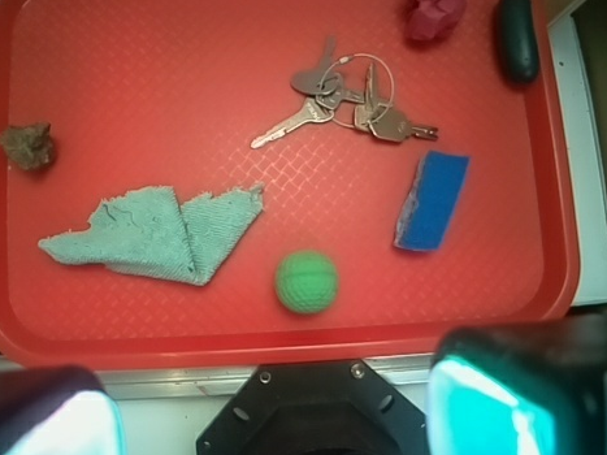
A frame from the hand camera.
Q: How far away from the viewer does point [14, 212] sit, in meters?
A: 0.28 meters.
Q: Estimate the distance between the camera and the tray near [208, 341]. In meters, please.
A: 0.28 meters.
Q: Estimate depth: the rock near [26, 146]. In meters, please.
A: 0.26 meters.
